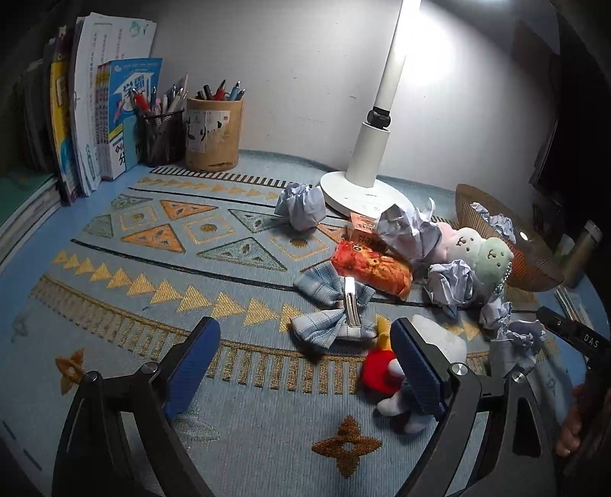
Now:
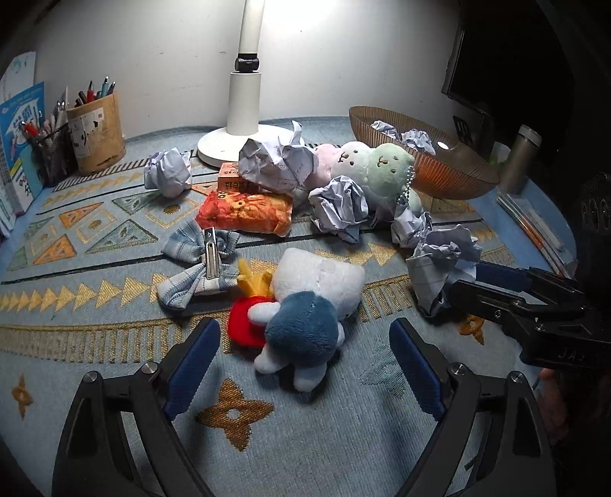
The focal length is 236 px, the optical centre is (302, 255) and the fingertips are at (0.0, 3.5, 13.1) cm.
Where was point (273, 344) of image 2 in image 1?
[404, 393]
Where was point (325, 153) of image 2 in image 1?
[444, 233]
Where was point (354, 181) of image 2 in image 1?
[470, 267]
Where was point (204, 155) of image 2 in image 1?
[329, 197]
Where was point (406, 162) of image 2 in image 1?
[508, 258]
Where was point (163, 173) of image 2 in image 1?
[303, 206]
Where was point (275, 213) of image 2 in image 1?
[403, 279]
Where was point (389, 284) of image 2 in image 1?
[473, 358]
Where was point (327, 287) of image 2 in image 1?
[450, 355]
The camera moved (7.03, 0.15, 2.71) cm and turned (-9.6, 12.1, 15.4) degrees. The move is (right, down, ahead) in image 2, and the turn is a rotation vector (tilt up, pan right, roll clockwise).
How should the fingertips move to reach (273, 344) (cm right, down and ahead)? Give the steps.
Same point in image 1: (404, 393)
Lens distortion: too large to triangulate
Depth ≈ 11.1 cm
Right of the camera ≈ -1.5 cm
Down from the camera ≈ 4.4 cm
Offset = (right, down, depth) − fingertips = (-1.5, 4.4, 11.1) − (0.0, 3.5, 13.1) = (-1.5, 0.9, -2.0) cm
Would closing now pinch that exact spot? yes
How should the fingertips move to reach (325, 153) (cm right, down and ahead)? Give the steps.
Same point in image 1: (444, 233)
Lens distortion: too large to triangulate
Depth ≈ 22.0 cm
Right of the camera ≈ 2.2 cm
Down from the camera ≈ -10.2 cm
Offset = (right, down, depth) − fingertips = (2.2, -10.2, 22.0) − (0.0, 3.5, 13.1) = (2.2, -13.7, 8.9) cm
Would closing now pinch that exact spot? no
